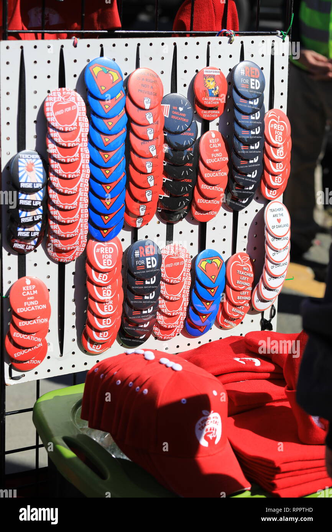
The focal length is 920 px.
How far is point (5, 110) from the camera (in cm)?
131.8
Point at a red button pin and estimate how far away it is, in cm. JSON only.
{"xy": [210, 87], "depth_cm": 147.6}
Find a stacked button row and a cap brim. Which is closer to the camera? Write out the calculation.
Stacked button row: at (106, 148), depth ≈ 138.1 cm
Cap brim: at (201, 474), depth ≈ 121.6 cm
Compare the depths: 121.6 < 138.1
Closer to the camera: cap brim
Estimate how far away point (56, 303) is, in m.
1.429
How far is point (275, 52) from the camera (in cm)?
157.0
